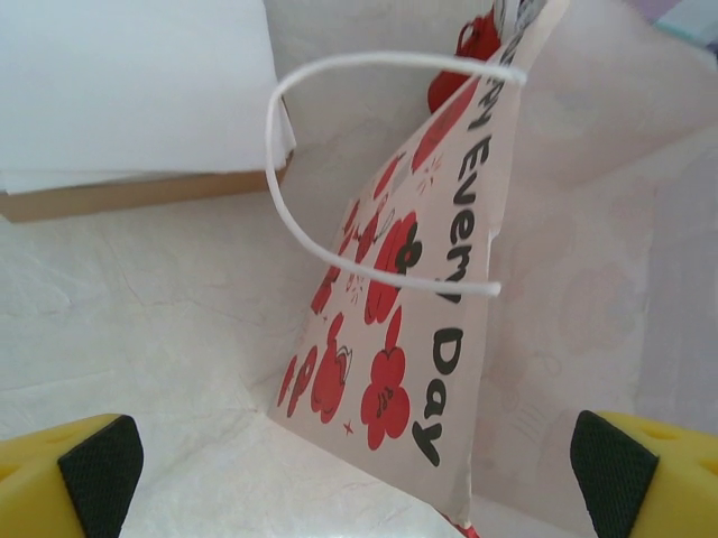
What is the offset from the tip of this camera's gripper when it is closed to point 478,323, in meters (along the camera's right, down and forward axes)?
(0.036, -0.020, 0.038)

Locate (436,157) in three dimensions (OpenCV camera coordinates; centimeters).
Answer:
(3.9, -5.3, 20.6)

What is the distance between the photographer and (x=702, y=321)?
19.4 cm

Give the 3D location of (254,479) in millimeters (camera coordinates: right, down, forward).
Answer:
(-75, 160, 335)

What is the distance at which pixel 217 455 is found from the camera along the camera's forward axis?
0.330 metres

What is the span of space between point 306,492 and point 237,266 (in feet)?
0.624

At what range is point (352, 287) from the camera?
260mm

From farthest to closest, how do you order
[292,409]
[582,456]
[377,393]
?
[292,409] → [377,393] → [582,456]

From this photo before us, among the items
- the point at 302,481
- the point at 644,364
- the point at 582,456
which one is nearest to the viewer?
the point at 582,456

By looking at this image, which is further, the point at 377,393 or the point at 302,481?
the point at 302,481

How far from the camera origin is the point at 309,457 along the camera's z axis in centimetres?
35.2

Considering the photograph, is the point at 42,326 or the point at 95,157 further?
the point at 42,326

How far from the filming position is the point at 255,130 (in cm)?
33.1

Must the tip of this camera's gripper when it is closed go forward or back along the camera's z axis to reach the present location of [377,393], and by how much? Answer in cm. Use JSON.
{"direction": "forward", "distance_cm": 8.4}

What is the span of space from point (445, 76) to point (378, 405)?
1.240 ft

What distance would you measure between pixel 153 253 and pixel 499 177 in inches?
11.40

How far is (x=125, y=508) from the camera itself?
8.8 centimetres

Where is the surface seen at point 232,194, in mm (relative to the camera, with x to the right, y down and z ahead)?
(-103, -65, 377)

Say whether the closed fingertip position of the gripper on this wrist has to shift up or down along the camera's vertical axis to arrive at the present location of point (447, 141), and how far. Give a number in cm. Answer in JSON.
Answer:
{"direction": "up", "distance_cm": 9.4}

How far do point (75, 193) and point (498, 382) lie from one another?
31.1cm

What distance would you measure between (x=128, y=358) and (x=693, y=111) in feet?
1.241

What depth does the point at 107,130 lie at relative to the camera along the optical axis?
11.61 inches

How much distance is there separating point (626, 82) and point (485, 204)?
0.436 ft

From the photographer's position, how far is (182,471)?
32.0cm

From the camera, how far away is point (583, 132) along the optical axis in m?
0.253

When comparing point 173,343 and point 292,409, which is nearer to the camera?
point 292,409

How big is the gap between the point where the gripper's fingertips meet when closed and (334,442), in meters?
0.116
